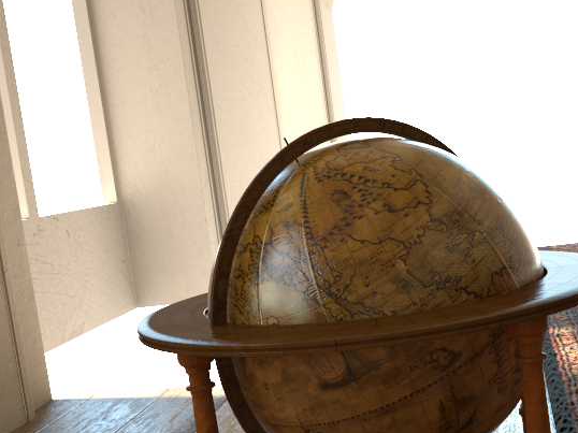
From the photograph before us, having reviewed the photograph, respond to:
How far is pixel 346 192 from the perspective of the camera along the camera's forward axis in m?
2.25

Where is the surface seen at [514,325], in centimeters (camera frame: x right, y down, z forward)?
(50, 24, 208)

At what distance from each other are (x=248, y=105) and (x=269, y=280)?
9.80m

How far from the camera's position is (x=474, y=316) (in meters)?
1.97

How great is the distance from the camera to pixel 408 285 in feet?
6.99

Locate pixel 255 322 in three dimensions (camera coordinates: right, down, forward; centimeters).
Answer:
(-8, 25, 225)

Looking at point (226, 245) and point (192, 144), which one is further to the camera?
point (192, 144)

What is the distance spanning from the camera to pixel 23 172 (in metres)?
8.22

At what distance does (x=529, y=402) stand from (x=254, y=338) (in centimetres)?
64

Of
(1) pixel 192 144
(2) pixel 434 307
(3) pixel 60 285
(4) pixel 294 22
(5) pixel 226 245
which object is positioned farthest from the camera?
(4) pixel 294 22

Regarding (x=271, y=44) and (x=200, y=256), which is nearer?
(x=200, y=256)

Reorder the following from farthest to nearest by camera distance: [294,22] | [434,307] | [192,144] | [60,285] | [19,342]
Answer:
[294,22] → [192,144] → [60,285] → [19,342] → [434,307]

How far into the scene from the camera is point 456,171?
2352 millimetres

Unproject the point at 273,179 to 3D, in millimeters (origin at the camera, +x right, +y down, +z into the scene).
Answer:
(-38, -91, 2394)

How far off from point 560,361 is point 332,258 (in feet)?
11.6

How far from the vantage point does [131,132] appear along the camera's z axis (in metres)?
10.1

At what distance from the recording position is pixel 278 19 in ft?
57.8

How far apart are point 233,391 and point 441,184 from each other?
2.34 ft

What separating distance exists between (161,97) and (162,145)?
0.49 meters

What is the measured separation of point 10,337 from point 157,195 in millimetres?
4467

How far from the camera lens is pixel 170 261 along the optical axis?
398 inches

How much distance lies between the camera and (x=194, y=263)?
10.1 meters

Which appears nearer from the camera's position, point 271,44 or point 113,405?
point 113,405
